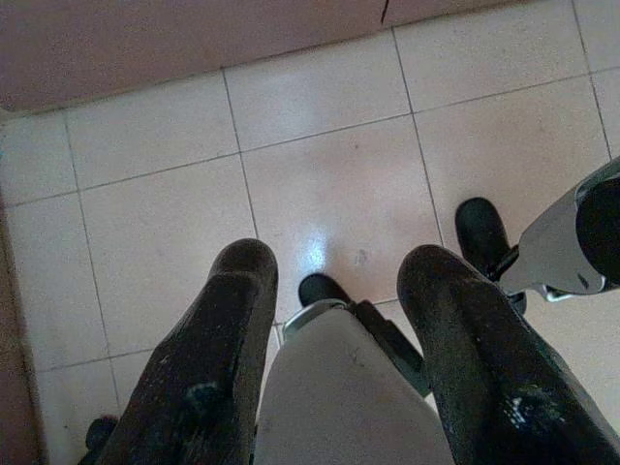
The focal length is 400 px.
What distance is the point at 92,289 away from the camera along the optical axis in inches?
26.27

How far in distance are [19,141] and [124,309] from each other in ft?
1.139

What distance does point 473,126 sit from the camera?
2.096 ft

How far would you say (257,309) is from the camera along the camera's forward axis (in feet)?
0.237

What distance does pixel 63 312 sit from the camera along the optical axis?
667 mm

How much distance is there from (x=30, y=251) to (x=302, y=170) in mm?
492

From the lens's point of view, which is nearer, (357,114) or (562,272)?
(562,272)

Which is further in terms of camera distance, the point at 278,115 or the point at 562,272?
the point at 278,115

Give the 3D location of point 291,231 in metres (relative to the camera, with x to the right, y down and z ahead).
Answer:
(-0.036, -0.004, 0.658)

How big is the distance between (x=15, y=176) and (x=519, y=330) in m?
0.835

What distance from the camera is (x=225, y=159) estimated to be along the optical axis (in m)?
0.656

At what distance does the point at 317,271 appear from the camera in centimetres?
65.3

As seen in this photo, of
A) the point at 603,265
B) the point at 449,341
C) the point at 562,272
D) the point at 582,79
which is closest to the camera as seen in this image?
the point at 449,341

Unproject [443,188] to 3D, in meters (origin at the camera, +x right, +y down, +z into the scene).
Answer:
(0.216, -0.074, 0.641)

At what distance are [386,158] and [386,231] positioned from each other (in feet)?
0.396

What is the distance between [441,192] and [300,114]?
26.6cm

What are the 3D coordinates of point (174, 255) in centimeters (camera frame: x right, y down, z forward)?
(-23.4, 3.7, 66.2)

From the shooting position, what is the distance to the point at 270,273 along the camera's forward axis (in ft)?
0.306

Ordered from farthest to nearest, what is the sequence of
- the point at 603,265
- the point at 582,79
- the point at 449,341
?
the point at 582,79 → the point at 603,265 → the point at 449,341

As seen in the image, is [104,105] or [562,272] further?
[104,105]

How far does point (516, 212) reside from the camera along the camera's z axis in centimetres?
63.3

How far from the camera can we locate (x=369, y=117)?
2.111 ft

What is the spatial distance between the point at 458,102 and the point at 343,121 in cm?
19.3
